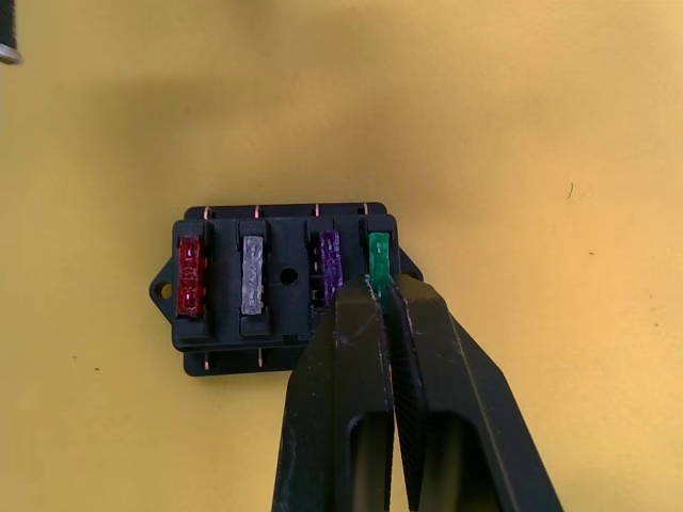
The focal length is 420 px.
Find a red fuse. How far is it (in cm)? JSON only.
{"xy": [190, 277], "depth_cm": 11.0}
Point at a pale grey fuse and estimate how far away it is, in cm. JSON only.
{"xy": [254, 275], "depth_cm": 11.3}
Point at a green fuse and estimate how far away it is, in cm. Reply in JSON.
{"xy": [378, 253], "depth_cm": 11.1}
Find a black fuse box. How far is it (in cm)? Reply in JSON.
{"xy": [282, 288], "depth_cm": 11.7}
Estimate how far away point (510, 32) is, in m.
0.153
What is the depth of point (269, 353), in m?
0.124
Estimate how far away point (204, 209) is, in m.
0.126
